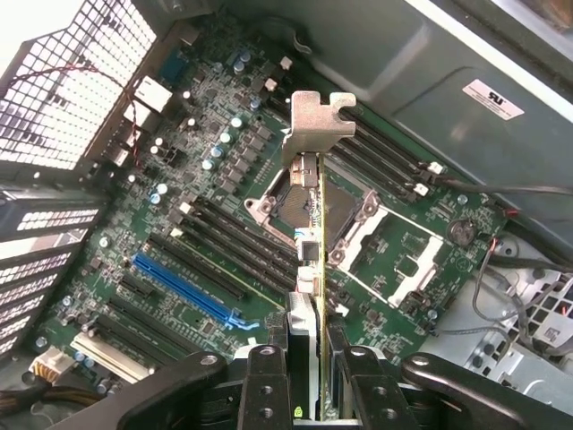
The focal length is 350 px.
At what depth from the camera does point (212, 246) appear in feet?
0.95

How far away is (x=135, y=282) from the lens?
11.38 inches

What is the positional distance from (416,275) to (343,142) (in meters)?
0.12

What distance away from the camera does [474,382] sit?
0.09 metres

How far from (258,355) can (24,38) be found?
0.488 ft

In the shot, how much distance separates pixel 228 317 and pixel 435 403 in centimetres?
20.9

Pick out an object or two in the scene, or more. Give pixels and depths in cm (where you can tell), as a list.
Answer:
- CPU socket (295, 202): 28.9 cm
- gpu (321, 268)
- silver bracket (318, 115)

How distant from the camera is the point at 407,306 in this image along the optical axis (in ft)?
0.98

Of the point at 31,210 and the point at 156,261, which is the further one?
the point at 156,261

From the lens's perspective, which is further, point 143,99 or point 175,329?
point 175,329

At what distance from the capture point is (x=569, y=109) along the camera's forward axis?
145 mm

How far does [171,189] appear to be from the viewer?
0.29 m

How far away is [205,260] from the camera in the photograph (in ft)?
0.95

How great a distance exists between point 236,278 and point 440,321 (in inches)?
7.28

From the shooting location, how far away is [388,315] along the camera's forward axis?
0.982ft

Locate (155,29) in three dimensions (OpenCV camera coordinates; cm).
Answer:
(-8.8, -12.9, 23.7)

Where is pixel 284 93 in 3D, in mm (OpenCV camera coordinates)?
(-1, -101, 284)

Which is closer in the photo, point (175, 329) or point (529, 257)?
point (175, 329)
